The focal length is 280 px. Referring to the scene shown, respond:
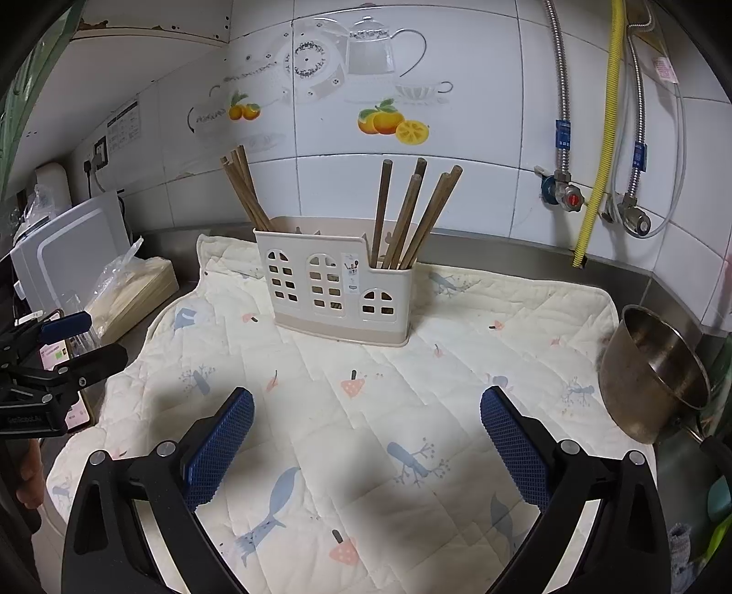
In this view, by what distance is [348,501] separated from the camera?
19.3 centimetres

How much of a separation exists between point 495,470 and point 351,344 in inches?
9.04

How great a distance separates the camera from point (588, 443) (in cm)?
20.6

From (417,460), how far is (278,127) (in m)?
0.477

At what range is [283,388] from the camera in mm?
298

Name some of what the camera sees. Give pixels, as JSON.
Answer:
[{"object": "steel bowl", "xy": [650, 375]}]

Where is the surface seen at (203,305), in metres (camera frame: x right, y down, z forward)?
(-0.271, -0.008, 0.417)

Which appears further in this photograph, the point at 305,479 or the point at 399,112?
the point at 399,112

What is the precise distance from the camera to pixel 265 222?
296 mm

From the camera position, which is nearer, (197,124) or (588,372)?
(588,372)

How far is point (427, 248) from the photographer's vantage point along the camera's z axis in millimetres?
394

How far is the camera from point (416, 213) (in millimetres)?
394

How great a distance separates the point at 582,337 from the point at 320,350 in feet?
1.301

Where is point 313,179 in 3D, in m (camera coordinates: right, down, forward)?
(-0.081, -0.203, 0.398)

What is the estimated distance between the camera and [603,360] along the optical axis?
28.0 cm

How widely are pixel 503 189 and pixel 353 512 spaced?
1.390 ft

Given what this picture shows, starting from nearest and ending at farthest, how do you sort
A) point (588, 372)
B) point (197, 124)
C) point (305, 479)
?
1. point (305, 479)
2. point (588, 372)
3. point (197, 124)

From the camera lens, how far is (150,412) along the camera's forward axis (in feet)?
0.815
